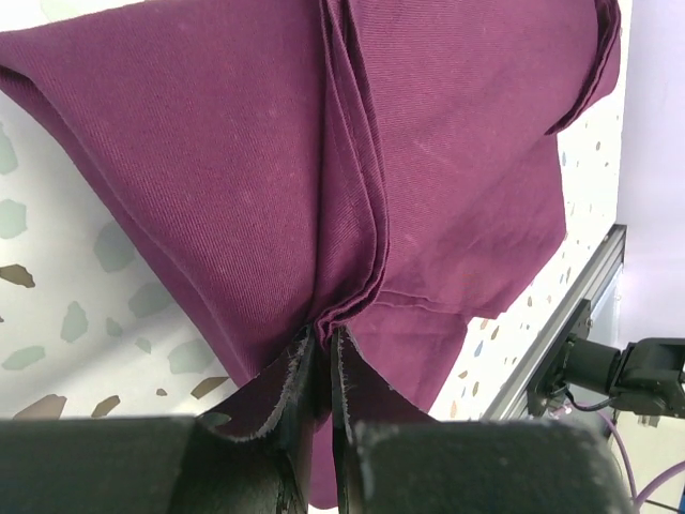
**Question:** Let me know whether the spot at pixel column 37, row 125 is farther from the camera than 60 mm. (Y/N)
**Answer:** Y.

**Question:** i need the depth for the spot at pixel column 234, row 265
**Answer:** 117 mm.

**Question:** Depth comparison between the spot at pixel column 599, row 302 and the spot at pixel column 390, row 150: which is farther?
**Answer:** The spot at pixel column 599, row 302.

**Question:** Order the spot at pixel column 168, row 84 and the spot at pixel column 148, row 351 by distance to the camera: which is closest?
**Answer:** The spot at pixel column 168, row 84.

**Question:** In this image, is the spot at pixel column 200, row 313 over 300 mm away from the camera? (Y/N)
**Answer:** N.

**Question:** How far is the spot at pixel column 168, row 84 to the spot at pixel column 200, row 313?
**Answer:** 81 mm.

